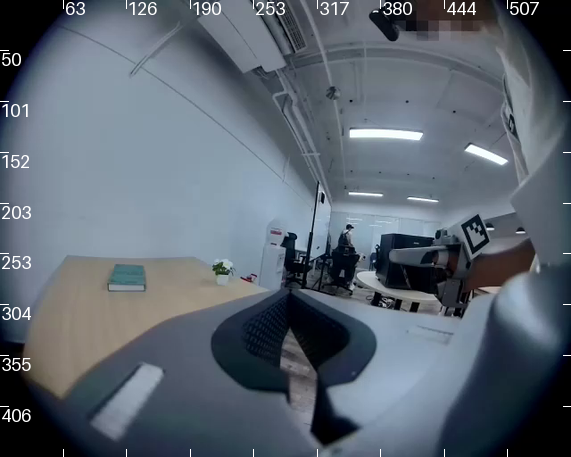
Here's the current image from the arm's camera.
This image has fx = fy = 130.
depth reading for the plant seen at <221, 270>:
2.1 feet.
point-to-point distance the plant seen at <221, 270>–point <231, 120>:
5.2 feet.
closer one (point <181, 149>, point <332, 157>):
Point <181, 149>.
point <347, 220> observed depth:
16.4 feet.
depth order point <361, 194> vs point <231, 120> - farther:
Point <361, 194>.
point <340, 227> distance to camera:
16.7 feet.
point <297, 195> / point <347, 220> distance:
9.1 feet.
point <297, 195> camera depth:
10.9 feet.
